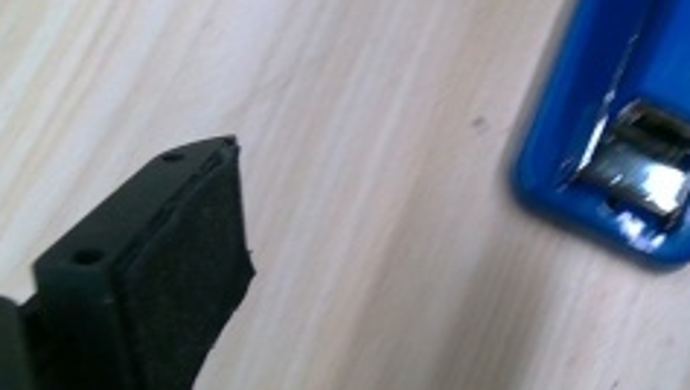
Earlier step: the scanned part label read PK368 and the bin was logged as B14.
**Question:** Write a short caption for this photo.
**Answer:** Gripper finger near a blue object

**Question:** Is the point at x=682, y=45 less than 9 centimeters away from where the picture was taken? (Y/N)
**Answer:** N

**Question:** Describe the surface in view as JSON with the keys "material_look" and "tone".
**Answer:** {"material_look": "wood grain", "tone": "light"}

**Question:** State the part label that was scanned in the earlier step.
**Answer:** The scanned part label was PK368.

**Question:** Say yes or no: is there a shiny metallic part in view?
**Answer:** Yes, there is a shiny metallic part in view.

